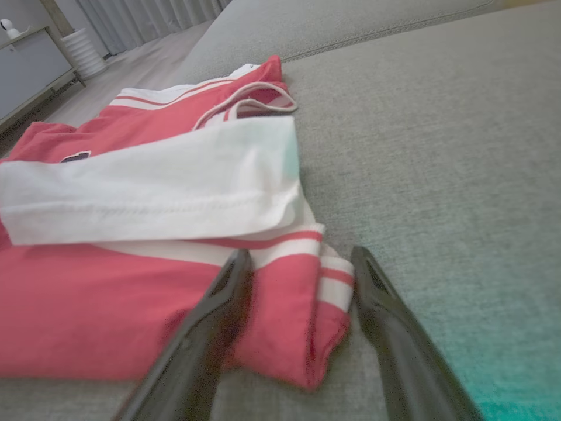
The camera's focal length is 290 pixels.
Comparing point (527, 58) with point (202, 308), the nearer to the camera is point (202, 308).
Between point (283, 149) and point (244, 361), the nearer to the camera turns out to be point (244, 361).
Of the striped hem at (298, 248) and point (31, 176), nearest the camera position is the striped hem at (298, 248).
The vector from point (205, 148) to the striped hem at (298, 248) has a length of 62 millimeters.
